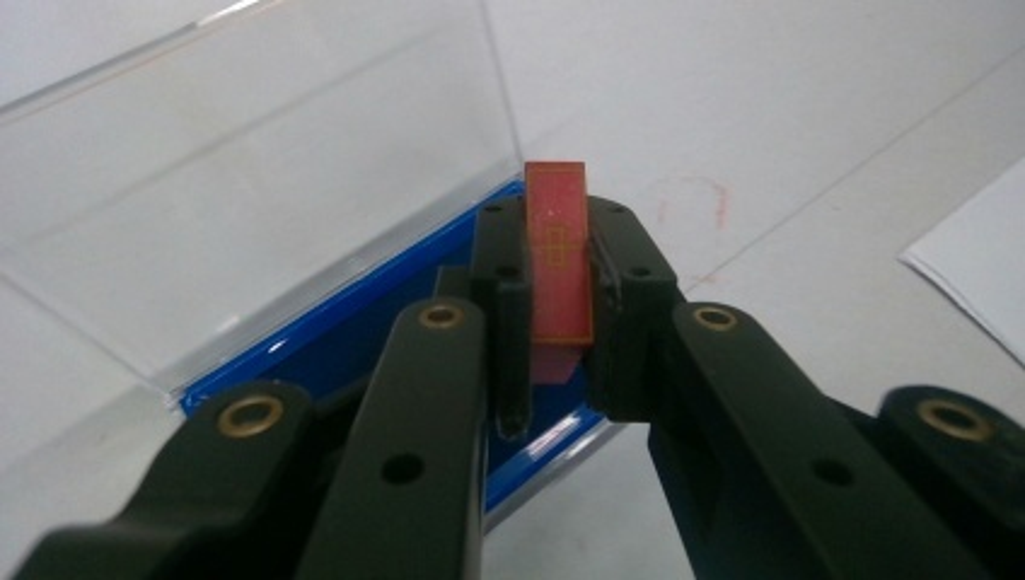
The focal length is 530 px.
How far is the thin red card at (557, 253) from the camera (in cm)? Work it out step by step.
True size ≈ 4.5 cm
Endpoints: (553, 164), (564, 381)
Size in pixels = √((564 − 553)² + (381 − 164)²) = 217 px
Distance from the camera = focal length × true size ÷ size in pixels = 530 × 4.5 ÷ 217 = 11.0 cm
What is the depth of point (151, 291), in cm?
18.6
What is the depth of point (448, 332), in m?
0.076
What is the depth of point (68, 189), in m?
0.202
